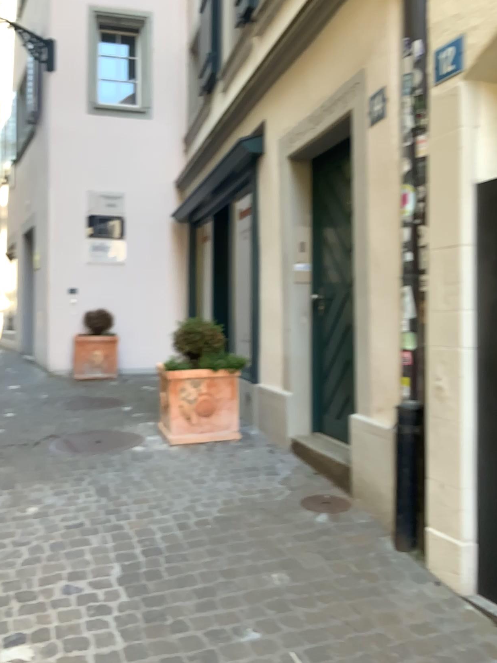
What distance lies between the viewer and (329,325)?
4.66 metres

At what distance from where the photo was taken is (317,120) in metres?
4.19

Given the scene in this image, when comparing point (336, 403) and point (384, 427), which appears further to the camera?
point (336, 403)

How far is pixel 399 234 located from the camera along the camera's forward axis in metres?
3.22

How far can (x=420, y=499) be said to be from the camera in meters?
3.08

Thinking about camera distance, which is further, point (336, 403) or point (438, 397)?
point (336, 403)

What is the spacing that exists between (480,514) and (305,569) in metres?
0.79

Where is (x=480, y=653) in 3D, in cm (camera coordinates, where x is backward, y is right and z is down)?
(-236, 82, 114)

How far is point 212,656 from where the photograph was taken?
228 cm

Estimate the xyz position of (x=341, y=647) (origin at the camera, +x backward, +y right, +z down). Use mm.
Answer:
(-2346, 331, 1121)

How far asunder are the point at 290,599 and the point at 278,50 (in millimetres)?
3566

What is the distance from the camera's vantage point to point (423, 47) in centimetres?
294

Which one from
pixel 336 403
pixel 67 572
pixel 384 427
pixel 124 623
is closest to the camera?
pixel 124 623

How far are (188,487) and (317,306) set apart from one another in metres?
1.64

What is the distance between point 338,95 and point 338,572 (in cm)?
266

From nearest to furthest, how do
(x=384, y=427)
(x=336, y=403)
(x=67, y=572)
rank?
(x=67, y=572) → (x=384, y=427) → (x=336, y=403)

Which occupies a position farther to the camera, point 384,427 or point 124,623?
point 384,427

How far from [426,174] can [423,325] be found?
0.68 metres

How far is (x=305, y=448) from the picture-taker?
456cm

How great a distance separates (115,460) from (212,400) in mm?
873

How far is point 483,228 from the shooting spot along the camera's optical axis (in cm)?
266

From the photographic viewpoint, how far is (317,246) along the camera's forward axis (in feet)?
15.5

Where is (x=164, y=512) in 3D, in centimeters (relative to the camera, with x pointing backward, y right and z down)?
(-352, -45, 97)
